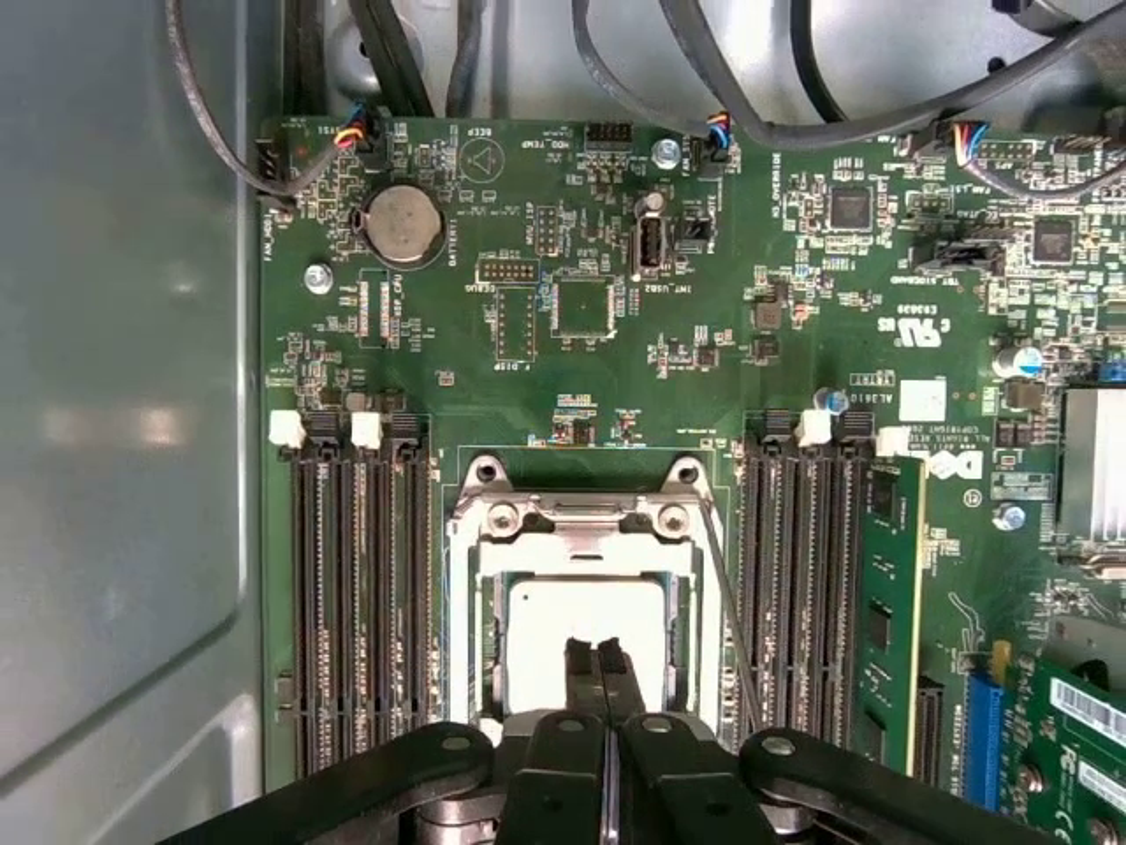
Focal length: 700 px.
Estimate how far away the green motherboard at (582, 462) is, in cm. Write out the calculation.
Actual size ~ 22.9 cm
Opposite edges: (265, 447), (1082, 488)
Apparent size = sqrt((1082 - 265)**2 + (488 - 447)**2) = 818 px
Depth = focal length * actual size / apparent size = 700 * 22.9 / 818 = 19.6 cm
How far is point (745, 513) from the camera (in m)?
0.197
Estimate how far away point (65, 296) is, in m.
0.118
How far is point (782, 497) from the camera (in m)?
0.195
